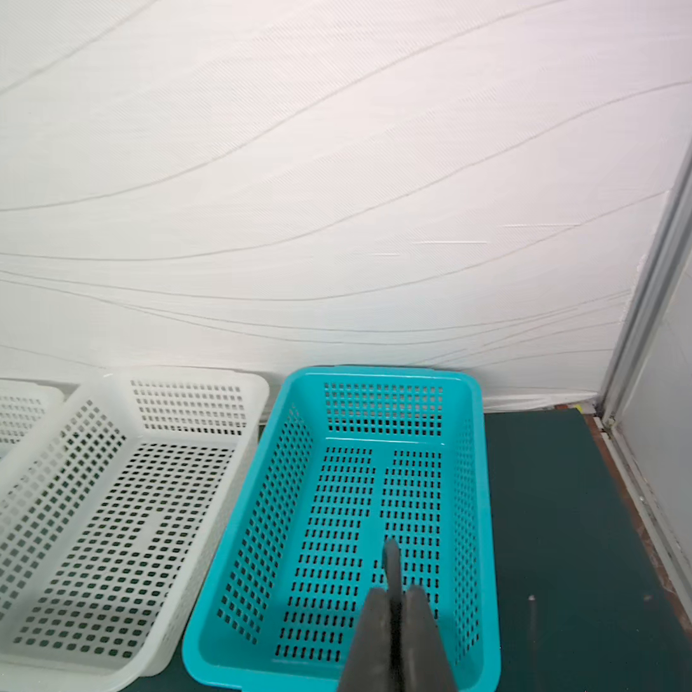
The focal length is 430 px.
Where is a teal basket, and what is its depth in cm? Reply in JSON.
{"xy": [368, 467], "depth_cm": 60.0}
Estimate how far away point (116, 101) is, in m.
0.405
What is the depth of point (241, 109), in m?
0.414
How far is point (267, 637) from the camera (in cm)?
44.6
